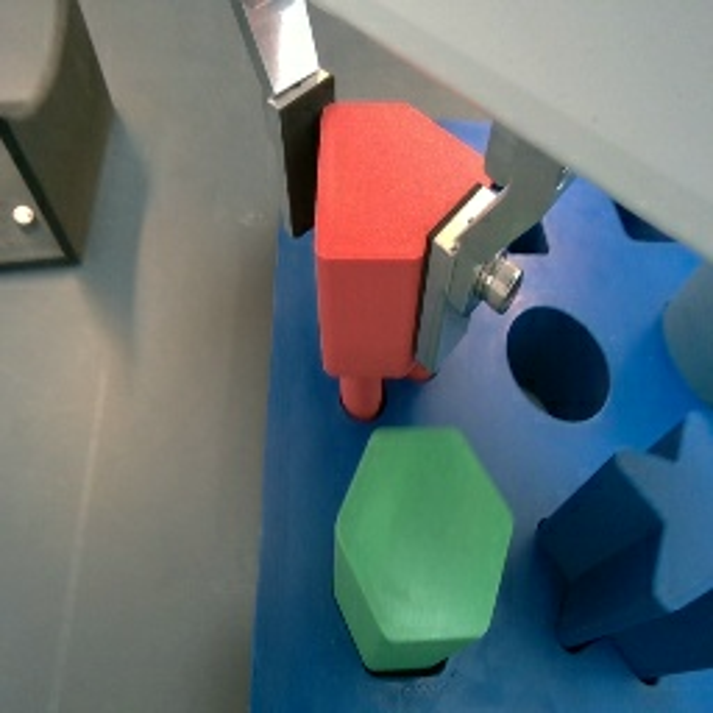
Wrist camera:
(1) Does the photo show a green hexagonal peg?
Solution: yes
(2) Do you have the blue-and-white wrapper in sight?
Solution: no
